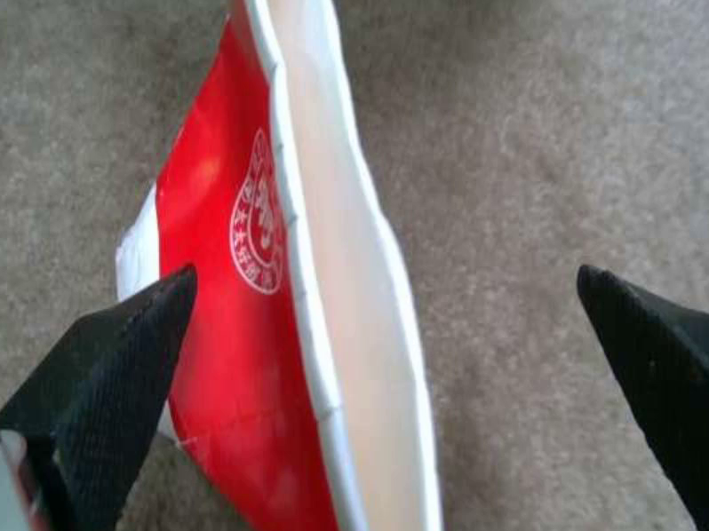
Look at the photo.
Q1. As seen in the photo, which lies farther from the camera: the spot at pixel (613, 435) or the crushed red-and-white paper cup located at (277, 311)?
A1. the spot at pixel (613, 435)

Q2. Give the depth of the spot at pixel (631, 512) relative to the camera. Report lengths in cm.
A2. 16.4 cm

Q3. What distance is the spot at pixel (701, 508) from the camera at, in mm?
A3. 80 mm

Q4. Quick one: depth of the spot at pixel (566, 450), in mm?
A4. 168 mm

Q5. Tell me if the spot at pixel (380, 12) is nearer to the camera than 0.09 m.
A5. no

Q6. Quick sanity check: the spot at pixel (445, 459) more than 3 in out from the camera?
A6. yes

